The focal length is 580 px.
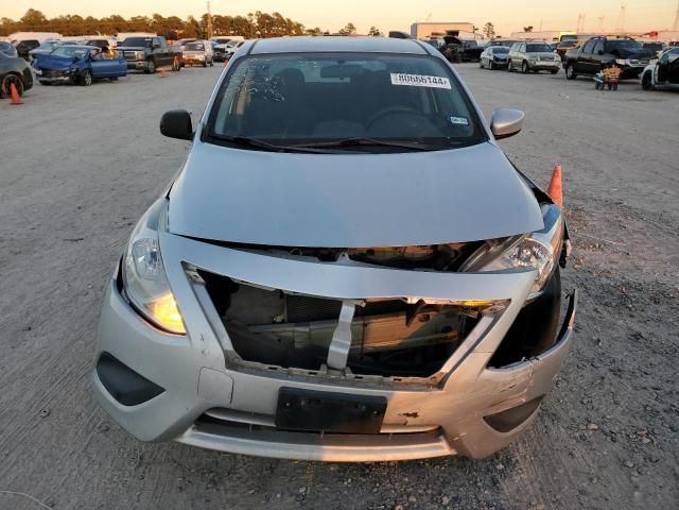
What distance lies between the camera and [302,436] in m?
2.07

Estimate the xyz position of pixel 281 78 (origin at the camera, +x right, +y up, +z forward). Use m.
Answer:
(-0.37, 1.14, 3.72)

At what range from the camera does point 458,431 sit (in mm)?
2086

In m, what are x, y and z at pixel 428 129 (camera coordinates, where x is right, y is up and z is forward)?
(0.52, 0.74, 3.39)

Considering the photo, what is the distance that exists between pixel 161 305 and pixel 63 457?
90 cm

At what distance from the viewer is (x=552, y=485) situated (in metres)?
2.34

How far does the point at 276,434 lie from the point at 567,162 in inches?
292

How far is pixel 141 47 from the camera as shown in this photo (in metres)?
27.8

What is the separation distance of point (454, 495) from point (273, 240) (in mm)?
1231

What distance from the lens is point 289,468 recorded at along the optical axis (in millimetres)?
2424

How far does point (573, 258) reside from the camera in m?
4.60

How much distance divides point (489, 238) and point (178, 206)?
130 centimetres

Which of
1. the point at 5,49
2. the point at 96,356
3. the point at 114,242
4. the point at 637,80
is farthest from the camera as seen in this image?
the point at 637,80

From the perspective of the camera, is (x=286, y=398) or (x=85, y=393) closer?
(x=286, y=398)

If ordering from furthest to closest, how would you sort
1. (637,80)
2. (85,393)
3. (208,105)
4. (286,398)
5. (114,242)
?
(637,80), (114,242), (208,105), (85,393), (286,398)

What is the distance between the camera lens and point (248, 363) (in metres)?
2.03

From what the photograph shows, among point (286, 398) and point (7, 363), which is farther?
point (7, 363)

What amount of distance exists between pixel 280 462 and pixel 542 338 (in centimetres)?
120

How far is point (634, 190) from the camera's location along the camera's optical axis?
668cm

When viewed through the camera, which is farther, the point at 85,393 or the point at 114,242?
the point at 114,242

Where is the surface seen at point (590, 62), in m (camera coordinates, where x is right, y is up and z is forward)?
(10.09, 7.75, 23.31)

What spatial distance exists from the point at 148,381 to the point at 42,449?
78 cm

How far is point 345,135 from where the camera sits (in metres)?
3.25
